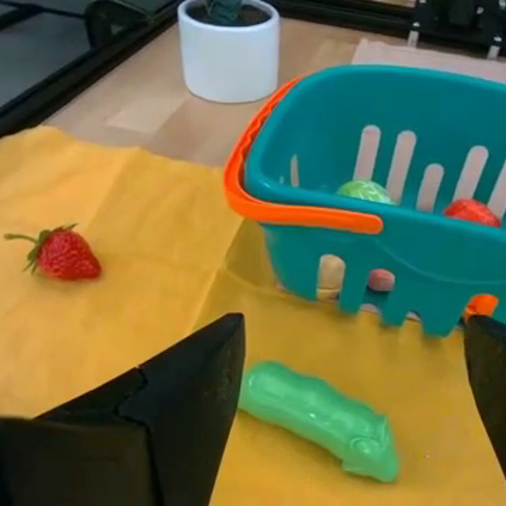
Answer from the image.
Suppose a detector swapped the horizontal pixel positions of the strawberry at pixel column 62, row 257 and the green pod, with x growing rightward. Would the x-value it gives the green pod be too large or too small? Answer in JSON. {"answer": "too small"}
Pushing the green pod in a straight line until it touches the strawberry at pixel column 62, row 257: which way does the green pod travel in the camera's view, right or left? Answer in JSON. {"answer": "left"}
